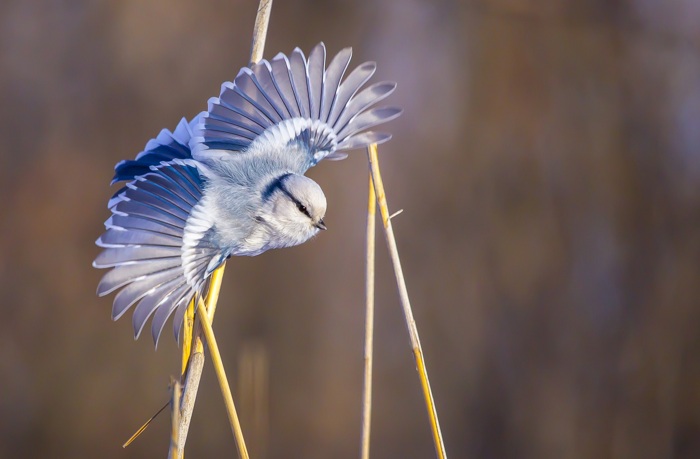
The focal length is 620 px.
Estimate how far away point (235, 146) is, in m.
0.282
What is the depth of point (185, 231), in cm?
25.8
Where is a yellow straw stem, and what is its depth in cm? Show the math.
Position in the image: (187, 338)
Endpoints: (183, 383), (192, 298)
Size in the image = √((192 - 183)² + (383 - 298)²) = 85 px
True size ≈ 3.7 cm
Depth = focal length · true size / size in the image = 620 · 3.7 / 85 = 27.0 cm
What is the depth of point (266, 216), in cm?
26.7
